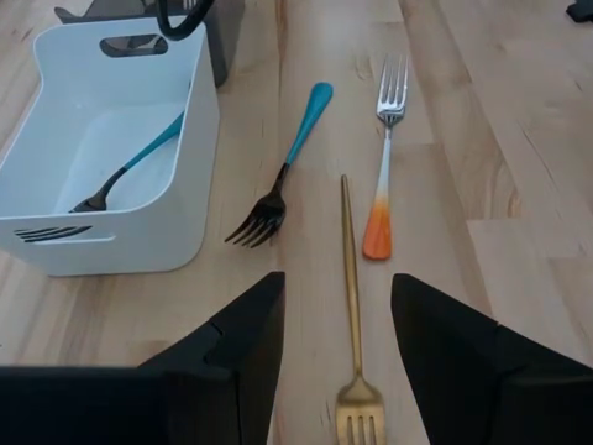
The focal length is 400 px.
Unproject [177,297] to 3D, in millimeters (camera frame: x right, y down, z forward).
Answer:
(-81, 51, 274)

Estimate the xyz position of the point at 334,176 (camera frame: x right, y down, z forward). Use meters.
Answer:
(0.031, -0.037, 0.324)

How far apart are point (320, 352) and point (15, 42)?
50.4cm

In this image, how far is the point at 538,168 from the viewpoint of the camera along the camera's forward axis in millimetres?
311

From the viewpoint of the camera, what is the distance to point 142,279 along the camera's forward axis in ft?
0.931

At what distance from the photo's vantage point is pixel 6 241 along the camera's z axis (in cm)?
24.3

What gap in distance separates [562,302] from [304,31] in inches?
14.35

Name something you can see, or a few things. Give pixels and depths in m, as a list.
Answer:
- gold fork (352, 323): 0.251 m

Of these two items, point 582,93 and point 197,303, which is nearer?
point 197,303

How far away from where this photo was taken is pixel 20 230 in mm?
232

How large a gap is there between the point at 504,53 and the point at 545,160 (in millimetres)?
145

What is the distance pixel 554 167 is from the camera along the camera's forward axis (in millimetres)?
311

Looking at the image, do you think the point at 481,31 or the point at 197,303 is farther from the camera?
the point at 481,31

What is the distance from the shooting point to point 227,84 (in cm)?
40.1

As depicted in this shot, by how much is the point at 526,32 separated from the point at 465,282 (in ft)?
1.030

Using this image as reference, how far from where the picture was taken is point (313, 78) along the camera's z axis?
1.298 feet

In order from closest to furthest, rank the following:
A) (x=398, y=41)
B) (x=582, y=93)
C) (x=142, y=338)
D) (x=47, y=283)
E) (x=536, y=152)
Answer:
(x=142, y=338)
(x=47, y=283)
(x=536, y=152)
(x=582, y=93)
(x=398, y=41)

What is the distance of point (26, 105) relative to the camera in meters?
0.407
